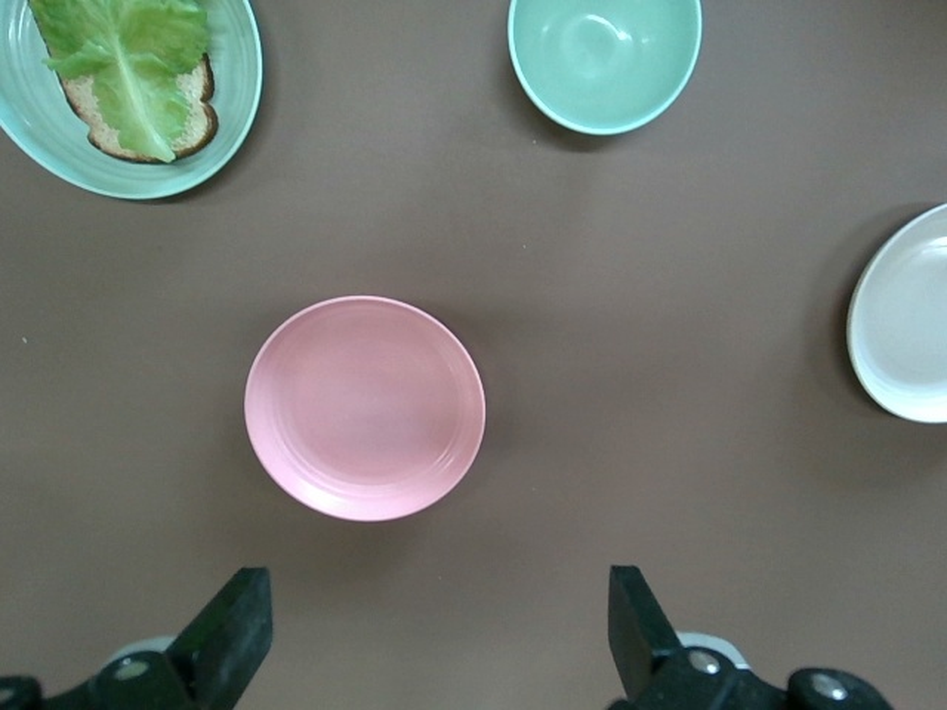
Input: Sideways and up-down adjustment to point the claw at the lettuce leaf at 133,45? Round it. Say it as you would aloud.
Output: left twenty-three centimetres, up twenty-six centimetres
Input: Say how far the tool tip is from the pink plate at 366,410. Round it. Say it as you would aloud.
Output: thirty-five centimetres
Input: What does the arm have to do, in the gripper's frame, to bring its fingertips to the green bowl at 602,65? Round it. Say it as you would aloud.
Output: right ten centimetres, up twenty-six centimetres, forward twenty-nine centimetres
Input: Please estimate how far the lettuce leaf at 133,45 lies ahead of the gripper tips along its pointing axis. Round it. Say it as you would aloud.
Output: twenty-five centimetres
